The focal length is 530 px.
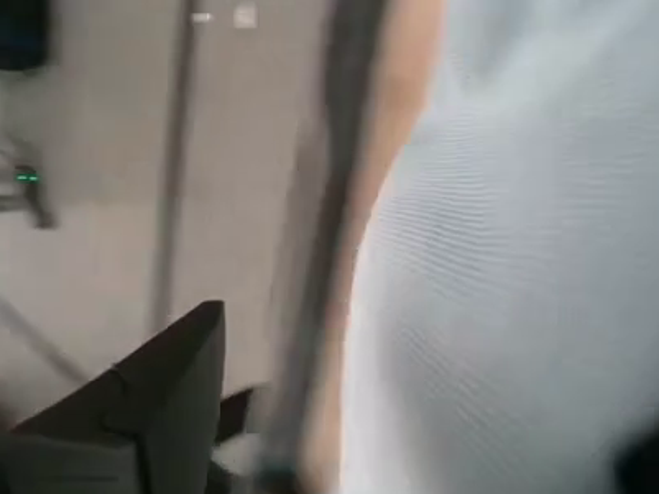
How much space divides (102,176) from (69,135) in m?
0.260

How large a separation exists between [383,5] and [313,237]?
0.107m

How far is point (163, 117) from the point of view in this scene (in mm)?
1588

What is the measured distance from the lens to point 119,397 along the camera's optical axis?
0.211ft

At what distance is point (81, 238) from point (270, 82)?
1.077m

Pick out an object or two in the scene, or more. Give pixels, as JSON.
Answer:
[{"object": "pale towel", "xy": [536, 230]}]

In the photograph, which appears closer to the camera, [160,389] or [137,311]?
[160,389]

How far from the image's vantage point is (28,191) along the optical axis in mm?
2098

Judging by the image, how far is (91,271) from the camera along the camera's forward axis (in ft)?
6.327

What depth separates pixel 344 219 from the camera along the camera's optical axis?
0.809 ft

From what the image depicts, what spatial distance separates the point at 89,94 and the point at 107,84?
0.117 m

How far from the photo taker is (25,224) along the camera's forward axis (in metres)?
2.200

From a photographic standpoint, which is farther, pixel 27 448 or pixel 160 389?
pixel 160 389

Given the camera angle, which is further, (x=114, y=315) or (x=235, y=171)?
(x=114, y=315)

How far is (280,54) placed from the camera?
1.303 m

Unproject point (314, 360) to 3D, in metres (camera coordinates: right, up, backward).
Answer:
(-0.008, -0.056, -0.264)

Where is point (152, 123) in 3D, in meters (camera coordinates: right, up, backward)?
(-0.562, 0.389, -1.623)

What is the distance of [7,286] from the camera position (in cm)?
238.1
